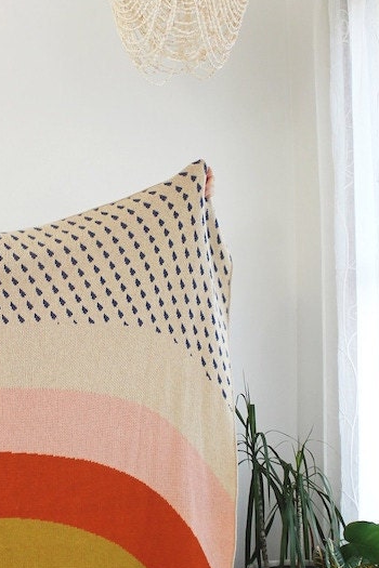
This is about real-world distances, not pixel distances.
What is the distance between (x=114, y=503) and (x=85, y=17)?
63.0 inches

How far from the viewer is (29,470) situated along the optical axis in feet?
7.66

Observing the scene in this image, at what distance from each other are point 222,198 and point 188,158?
18 centimetres

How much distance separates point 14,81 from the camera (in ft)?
10.2

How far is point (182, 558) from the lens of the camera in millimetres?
2348

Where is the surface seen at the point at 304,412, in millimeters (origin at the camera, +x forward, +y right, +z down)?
(3311, 369, 415)

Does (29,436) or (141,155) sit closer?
(29,436)

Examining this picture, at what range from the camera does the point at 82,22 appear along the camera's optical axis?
10.5ft

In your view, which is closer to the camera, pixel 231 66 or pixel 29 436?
pixel 29 436

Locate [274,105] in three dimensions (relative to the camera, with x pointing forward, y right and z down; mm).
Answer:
(3443, 282, -597)

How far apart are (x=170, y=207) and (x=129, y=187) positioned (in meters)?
0.86

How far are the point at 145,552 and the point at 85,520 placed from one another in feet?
0.52

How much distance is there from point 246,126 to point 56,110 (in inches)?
25.5

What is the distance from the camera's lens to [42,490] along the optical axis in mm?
2339

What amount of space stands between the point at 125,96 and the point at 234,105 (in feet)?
1.25

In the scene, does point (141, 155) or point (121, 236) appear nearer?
point (121, 236)

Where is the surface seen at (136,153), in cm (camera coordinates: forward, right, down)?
(322, -17, -41)

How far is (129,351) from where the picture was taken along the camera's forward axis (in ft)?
7.79

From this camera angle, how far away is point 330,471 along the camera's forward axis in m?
3.12

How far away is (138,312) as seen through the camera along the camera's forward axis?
2.38 metres

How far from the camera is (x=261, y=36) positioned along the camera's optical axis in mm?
3451
